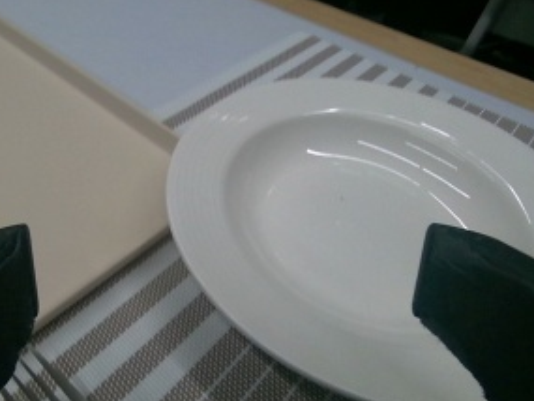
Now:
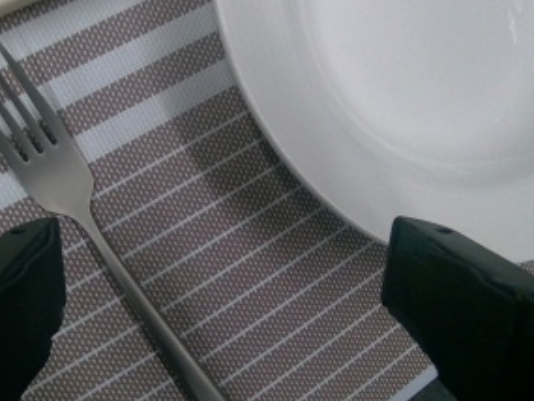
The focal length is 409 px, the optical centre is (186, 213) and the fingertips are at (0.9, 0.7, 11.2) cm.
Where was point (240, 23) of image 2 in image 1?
[213, 273]
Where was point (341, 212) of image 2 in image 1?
[362, 396]
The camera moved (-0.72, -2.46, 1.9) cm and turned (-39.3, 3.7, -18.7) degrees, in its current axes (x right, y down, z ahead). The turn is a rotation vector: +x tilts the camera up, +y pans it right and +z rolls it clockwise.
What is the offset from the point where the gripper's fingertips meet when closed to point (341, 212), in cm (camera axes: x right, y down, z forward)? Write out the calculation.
In image 1: (362, 396)
Lens distortion: small
Corrected for the turn = (362, 396) rotated by (39.3, -3.7, 18.7) degrees = (301, 144)
Parallax in y = 144 − 212 = -68 px
Pixels from centre = 144 − 213 = -69 px
Depth = (focal length × move down − pixels from centre × move ahead) ÷ parallax = (409 × (-2.46) − (-69) × 1.9) ÷ (-68) = (-1006.14 − (-131.1)) ÷ (-68) = -875.04 ÷ (-68) = 12.9 cm
Right of the camera = (x − centre x) × depth ÷ focal length = (341 − 186) × 12.9 ÷ 409 = 4.9 cm
Down from the camera = (y − centre y) × depth ÷ focal length = (212 − 213) × 12.9 ÷ 409 = 0.0 cm
Offset = (right, down, depth) − fingertips = (4.9, 0.0, 12.9) − (0.9, 0.7, 11.2) = (4.0, -0.7, 1.7) cm
Between the fingers? no
